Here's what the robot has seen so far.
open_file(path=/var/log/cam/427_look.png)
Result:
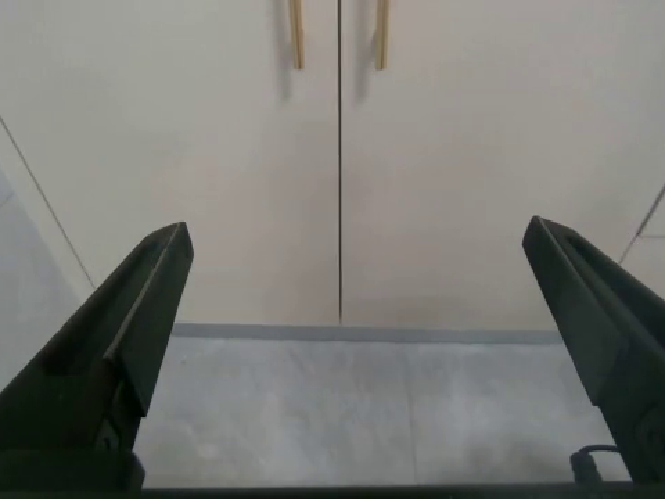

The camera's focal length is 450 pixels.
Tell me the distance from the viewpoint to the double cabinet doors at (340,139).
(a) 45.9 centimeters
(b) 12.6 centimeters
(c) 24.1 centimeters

a

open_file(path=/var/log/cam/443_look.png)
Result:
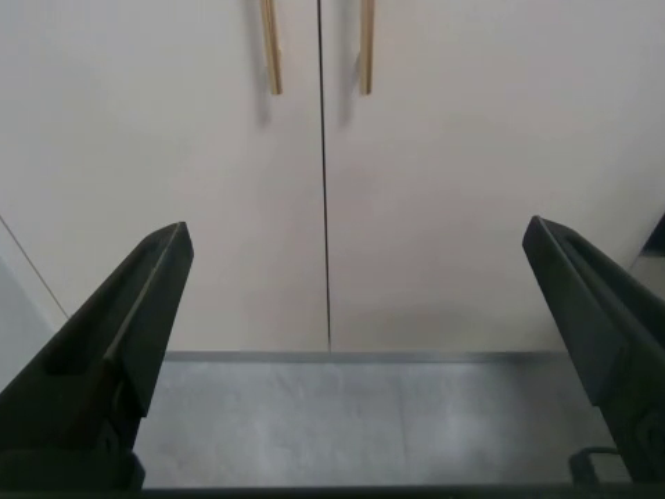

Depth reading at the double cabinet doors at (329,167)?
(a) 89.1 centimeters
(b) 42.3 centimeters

b

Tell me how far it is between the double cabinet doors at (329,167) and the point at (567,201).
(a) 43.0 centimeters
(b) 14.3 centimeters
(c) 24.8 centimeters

c

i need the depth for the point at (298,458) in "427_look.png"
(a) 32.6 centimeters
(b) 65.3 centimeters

b

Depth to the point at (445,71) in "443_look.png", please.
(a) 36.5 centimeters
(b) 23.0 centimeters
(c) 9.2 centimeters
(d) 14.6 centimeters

a

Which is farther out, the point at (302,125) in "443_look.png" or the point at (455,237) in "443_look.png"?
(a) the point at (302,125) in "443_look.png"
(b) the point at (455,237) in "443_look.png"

b

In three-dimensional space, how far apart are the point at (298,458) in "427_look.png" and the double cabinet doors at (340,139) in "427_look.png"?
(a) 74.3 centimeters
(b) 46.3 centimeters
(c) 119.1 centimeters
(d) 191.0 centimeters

b

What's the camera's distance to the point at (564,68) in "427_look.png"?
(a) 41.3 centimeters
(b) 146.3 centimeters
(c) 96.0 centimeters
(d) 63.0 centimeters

a

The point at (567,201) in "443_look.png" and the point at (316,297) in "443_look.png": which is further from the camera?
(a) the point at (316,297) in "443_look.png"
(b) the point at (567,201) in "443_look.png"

a

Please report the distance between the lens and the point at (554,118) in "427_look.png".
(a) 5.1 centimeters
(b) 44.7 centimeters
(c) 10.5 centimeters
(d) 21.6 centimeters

b

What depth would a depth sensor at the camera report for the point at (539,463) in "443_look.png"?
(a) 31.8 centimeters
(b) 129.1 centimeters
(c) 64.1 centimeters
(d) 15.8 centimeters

c

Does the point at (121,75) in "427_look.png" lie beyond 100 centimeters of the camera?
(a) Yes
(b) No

b

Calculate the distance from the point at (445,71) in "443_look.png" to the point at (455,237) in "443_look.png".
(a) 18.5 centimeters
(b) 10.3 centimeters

a

